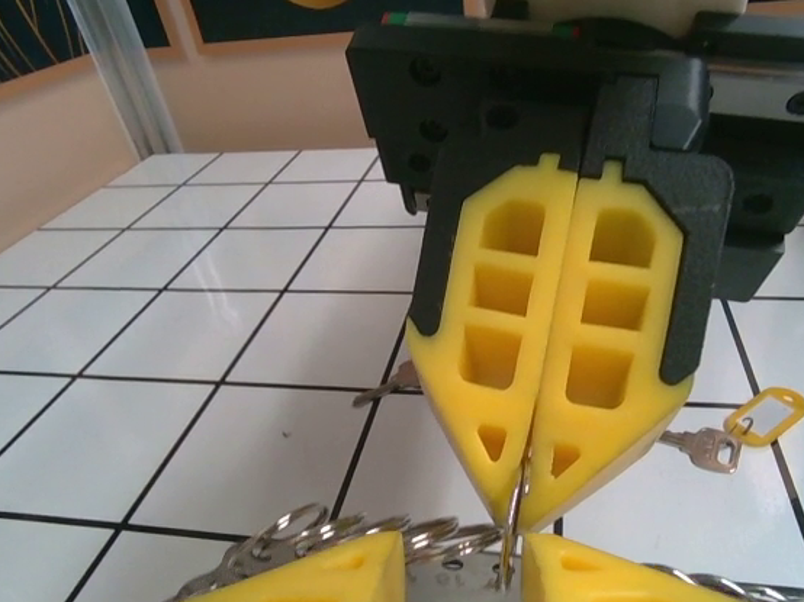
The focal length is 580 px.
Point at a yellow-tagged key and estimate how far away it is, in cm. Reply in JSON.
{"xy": [778, 406], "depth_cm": 28.6}
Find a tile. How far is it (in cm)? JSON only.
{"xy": [187, 337], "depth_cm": 38.3}
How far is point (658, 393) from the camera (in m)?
0.096
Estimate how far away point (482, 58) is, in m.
0.109
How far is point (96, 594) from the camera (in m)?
0.240
